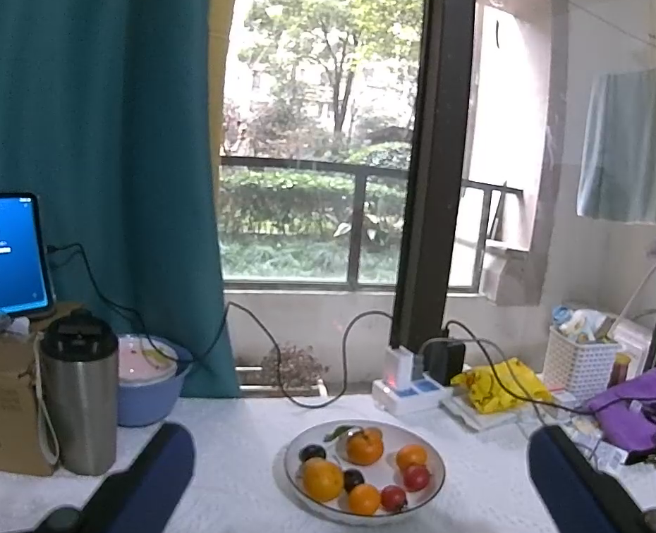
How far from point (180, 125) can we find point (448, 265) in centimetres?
47.4

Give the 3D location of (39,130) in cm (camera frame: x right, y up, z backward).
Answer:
(-39.9, 19.8, -47.9)

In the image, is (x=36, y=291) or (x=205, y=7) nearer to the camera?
(x=205, y=7)

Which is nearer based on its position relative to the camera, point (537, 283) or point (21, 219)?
point (21, 219)

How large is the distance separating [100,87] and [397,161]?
49.8 cm

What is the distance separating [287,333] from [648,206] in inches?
37.33

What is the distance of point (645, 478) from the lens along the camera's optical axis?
15.76 inches

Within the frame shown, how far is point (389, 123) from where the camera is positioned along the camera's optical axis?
2.350 ft

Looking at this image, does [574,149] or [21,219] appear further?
[574,149]

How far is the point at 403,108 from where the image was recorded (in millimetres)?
713

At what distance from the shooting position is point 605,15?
72.8 centimetres

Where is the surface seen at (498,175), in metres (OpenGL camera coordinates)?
(0.322, 0.179, -0.769)

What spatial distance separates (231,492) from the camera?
15.88 inches

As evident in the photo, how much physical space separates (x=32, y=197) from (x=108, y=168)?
0.123 m

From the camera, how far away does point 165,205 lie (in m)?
0.502

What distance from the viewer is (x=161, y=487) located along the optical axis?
0.081m

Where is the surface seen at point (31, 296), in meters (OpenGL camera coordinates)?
(-0.390, -0.028, -0.469)

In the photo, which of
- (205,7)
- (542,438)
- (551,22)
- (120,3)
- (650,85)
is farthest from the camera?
(650,85)

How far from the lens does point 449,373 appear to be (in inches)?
24.75

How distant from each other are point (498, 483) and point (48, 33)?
0.821 m

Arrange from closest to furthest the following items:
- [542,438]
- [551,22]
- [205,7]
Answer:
[542,438]
[205,7]
[551,22]

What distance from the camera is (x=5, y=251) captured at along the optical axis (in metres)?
0.449

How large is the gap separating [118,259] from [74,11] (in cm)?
37.0
